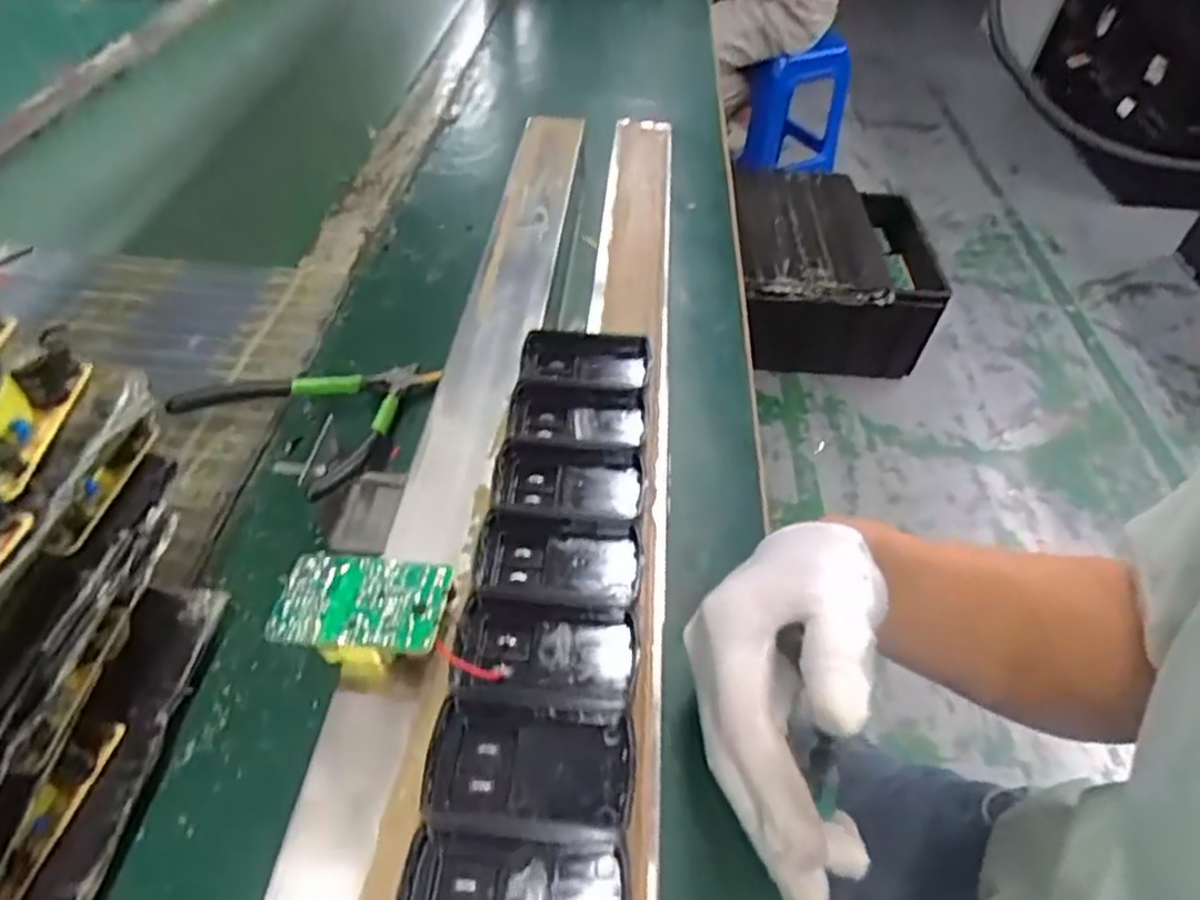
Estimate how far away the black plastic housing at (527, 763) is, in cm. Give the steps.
Endpoints: (426, 760), (630, 783)
Actual span ≈ 7.1 cm
Span in the image = √((630 - 426)² + (783 - 760)²) = 205 px
Focal length ≈ 710 px
Depth = focal length · actual span / span in the image = 710 · 7.1 / 205 = 24.6 cm
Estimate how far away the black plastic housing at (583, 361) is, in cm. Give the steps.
Endpoints: (521, 356), (647, 365)
Actual span ≈ 7.0 cm
Span in the image = √((647 - 521)² + (365 - 356)²) = 126 px
Depth = focal length · actual span / span in the image = 710 · 7.0 / 126 = 39.4 cm
